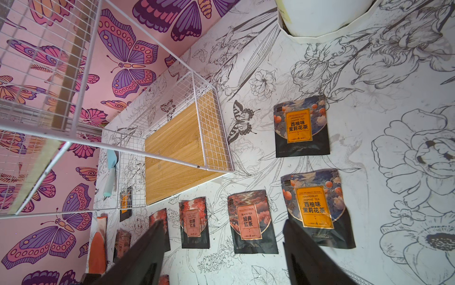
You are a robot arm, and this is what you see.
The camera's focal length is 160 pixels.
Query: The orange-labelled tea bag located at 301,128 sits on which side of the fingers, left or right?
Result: Going by the photo, right.
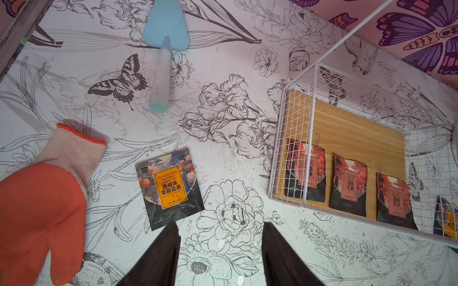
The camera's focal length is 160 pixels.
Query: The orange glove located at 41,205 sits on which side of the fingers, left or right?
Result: Going by the photo, left.
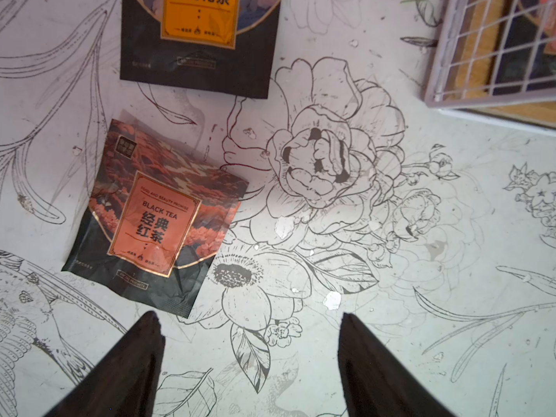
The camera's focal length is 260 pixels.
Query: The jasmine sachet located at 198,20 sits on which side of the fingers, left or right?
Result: Going by the photo, left.
